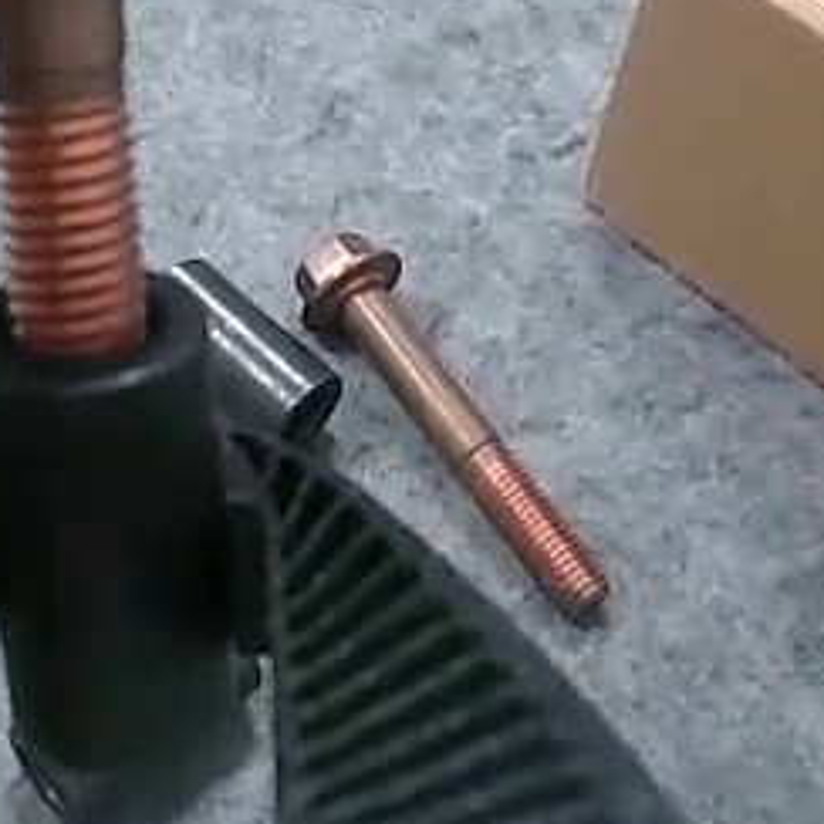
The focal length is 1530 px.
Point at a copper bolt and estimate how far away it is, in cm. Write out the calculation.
Position in the image: (349, 278)
Edge pixels: (315, 248), (610, 578)
Span in the image = sqrt((610 - 315)**2 + (578 - 248)**2) = 443 px
Actual span ~ 7.2 cm
Distance = focal length * actual span / span in the image = 1530 * 7.2 / 443 = 24.9 cm
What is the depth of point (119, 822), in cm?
21.5
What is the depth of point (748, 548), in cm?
24.1
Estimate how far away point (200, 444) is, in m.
0.121
